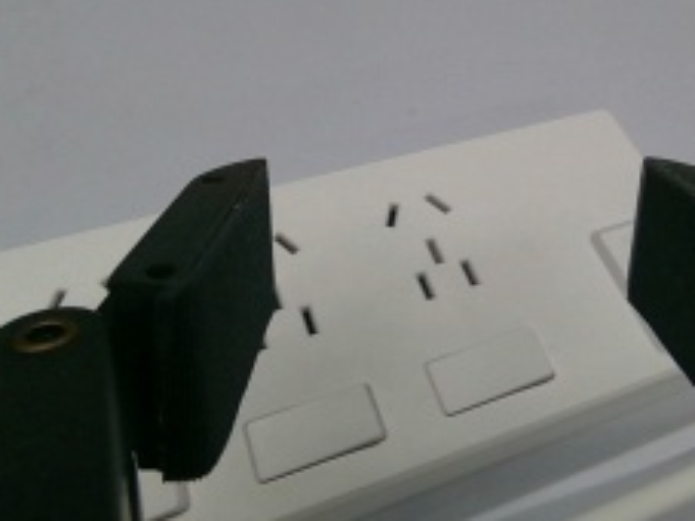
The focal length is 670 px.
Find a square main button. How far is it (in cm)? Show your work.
Pixel: (316, 430)
Edge pixels: (253, 453), (378, 411)
Size in the image = √((378 - 253)² + (453 - 411)²) = 132 px
Actual size ≈ 2.9 cm
Depth = focal length × actual size / size in the image = 670 × 2.9 / 132 = 14.7 cm
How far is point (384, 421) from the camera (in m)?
0.154
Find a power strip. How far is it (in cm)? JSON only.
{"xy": [457, 347], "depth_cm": 16.7}
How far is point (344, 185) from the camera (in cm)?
19.2
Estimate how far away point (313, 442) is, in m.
0.149
